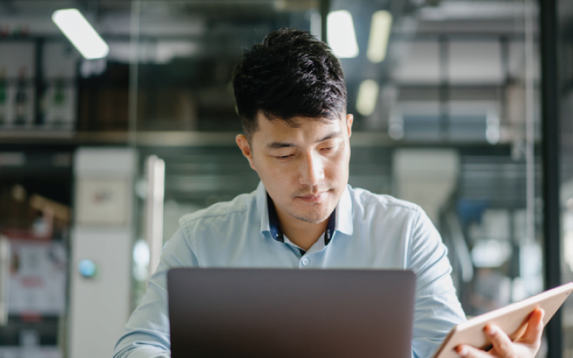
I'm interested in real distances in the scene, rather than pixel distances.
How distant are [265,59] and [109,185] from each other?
279 centimetres

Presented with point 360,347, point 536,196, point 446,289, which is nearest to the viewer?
point 360,347

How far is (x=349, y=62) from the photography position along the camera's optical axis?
3.58 meters

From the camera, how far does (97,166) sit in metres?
3.78

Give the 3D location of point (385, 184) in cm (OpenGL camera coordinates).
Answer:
(71, -4, -395)

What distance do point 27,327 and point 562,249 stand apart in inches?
135

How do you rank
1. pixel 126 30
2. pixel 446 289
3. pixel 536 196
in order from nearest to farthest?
pixel 446 289 < pixel 536 196 < pixel 126 30

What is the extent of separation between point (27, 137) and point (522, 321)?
373 centimetres

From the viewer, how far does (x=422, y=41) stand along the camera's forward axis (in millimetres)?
4320

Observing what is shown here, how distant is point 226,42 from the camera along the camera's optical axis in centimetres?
370

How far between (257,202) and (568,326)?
1.83 m

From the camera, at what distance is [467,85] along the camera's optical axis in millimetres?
4520

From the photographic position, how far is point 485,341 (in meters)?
0.81

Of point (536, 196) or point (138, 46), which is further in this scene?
point (138, 46)

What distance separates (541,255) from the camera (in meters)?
2.60

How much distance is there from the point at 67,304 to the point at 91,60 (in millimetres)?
1651

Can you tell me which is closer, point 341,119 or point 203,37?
point 341,119

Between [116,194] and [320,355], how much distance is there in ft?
10.2

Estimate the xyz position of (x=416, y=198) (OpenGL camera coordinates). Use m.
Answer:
(0.94, -0.14, -3.97)

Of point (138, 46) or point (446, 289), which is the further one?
point (138, 46)

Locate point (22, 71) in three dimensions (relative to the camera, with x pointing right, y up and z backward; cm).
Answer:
(-178, 72, -371)

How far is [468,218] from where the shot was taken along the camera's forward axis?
3986mm

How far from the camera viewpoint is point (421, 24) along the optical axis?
13.9 ft
